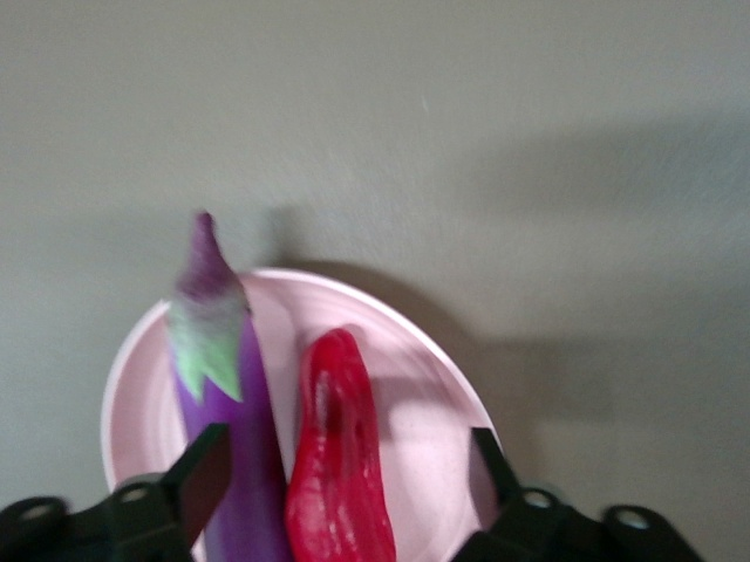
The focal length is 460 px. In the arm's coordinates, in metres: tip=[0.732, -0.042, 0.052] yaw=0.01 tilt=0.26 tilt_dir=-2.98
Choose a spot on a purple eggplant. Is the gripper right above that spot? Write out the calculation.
Purple eggplant: at (217, 363)
Going straight down, the gripper lands at: (369, 427)
Error right in the image ≈ -0.051 m
Error up in the image ≈ 0.033 m
Image right, in the arm's axes = (cos(yaw), sin(yaw)) = (cos(0.01), sin(0.01)) = (1.000, 0.010)
Image up, in the arm's axes = (-sin(yaw), cos(yaw)) = (-0.010, 1.000)
Move = error right × image right + error up × image up = -0.051 × (1.000, 0.010) + 0.033 × (-0.010, 1.000) = (-0.051, 0.032) m
Target = tip + move = (0.732, -0.042) + (-0.051, 0.032) = (0.681, -0.010) m
Length of the move = √((-0.051)² + 0.032²) = 0.060 m
Lined up (within 0.02 m)? 0.060 ≥ 0.02, so no
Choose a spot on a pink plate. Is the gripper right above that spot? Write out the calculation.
Pink plate: at (438, 500)
Going straight down, the gripper lands at: (369, 427)
Error right in the image ≈ 0.026 m
Error up in the image ≈ -0.043 m
Image right, in the arm's axes = (cos(yaw), sin(yaw)) = (cos(0.01), sin(0.01)) = (1.000, 0.010)
Image up, in the arm's axes = (-sin(yaw), cos(yaw)) = (-0.010, 1.000)
Move = error right × image right + error up × image up = 0.026 × (1.000, 0.010) + (-0.043) × (-0.010, 1.000) = (0.026, -0.043) m
Target = tip + move = (0.732, -0.042) + (0.026, -0.043) = (0.758, -0.085) m
Length of the move = √(0.026² + (-0.043)²) = 0.050 m
Lined up (within 0.02 m)? 0.050 ≥ 0.02, so no
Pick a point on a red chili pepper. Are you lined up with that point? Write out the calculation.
Red chili pepper: at (336, 515)
Going straight down, the gripper lands at: (369, 427)
Error right in the image ≈ -0.009 m
Error up in the image ≈ -0.031 m
Image right, in the arm's axes = (cos(yaw), sin(yaw)) = (cos(0.01), sin(0.01)) = (1.000, 0.010)
Image up, in the arm's axes = (-sin(yaw), cos(yaw)) = (-0.010, 1.000)
Move = error right × image right + error up × image up = -0.009 × (1.000, 0.010) + (-0.031) × (-0.010, 1.000) = (-0.009, -0.031) m
Target = tip + move = (0.732, -0.042) + (-0.009, -0.031) = (0.723, -0.073) m
Length of the move = √((-0.009)² + (-0.031)²) = 0.032 m
Lined up (within 0.02 m)? 0.032 ≥ 0.02, so no
